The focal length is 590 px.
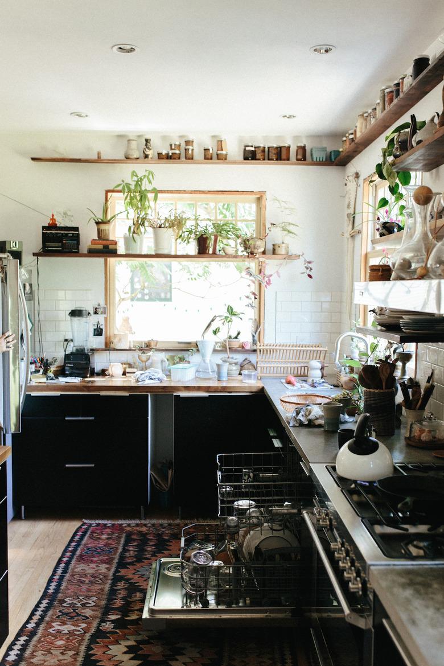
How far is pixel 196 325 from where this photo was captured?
4.91 meters

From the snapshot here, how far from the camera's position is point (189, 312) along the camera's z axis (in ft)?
16.1

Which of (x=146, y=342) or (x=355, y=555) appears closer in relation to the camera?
(x=355, y=555)

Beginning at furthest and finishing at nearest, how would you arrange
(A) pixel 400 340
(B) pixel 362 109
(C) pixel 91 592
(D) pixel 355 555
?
(B) pixel 362 109, (C) pixel 91 592, (A) pixel 400 340, (D) pixel 355 555

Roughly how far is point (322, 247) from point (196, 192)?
43.7 inches

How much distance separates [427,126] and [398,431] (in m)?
1.39

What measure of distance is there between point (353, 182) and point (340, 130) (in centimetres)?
44

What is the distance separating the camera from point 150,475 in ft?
14.0

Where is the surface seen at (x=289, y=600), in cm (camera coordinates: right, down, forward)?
(30, 119, 265)

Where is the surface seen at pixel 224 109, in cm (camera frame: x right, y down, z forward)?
(2, -153, 405)

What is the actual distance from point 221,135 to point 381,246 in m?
1.70

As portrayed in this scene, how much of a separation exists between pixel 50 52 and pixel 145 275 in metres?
2.11

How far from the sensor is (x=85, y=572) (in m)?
3.38

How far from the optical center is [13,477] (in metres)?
4.11

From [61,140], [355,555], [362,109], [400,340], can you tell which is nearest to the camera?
[355,555]

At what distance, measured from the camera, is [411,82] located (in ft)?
9.23

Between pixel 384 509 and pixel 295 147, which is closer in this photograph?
pixel 384 509

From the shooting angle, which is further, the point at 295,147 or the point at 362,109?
the point at 295,147

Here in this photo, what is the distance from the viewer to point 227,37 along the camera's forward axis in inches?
113

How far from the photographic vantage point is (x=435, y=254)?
2.04 meters

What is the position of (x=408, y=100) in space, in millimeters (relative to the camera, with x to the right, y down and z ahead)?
(967, -1206, 3072)

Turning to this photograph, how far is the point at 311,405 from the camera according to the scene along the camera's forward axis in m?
3.11

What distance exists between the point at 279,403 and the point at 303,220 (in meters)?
1.86
